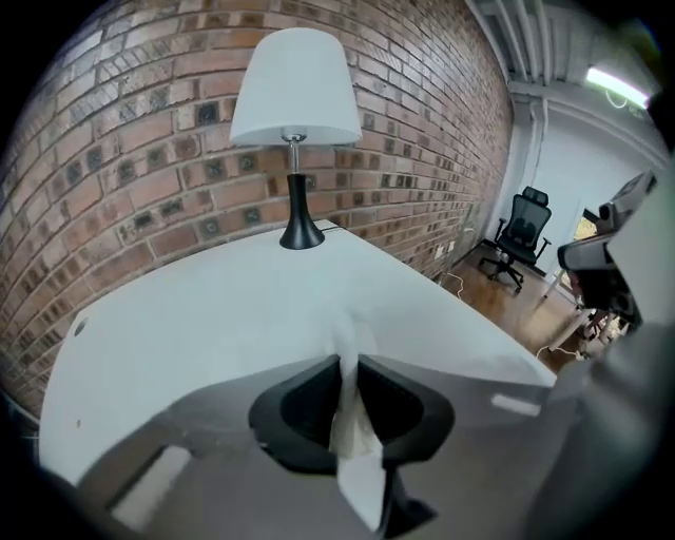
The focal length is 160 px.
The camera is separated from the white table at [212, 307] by 0.179 meters.
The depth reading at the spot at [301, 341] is 0.154 meters.
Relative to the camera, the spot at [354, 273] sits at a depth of 0.246 meters.
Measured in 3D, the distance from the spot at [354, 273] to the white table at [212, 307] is 0.212 meters.
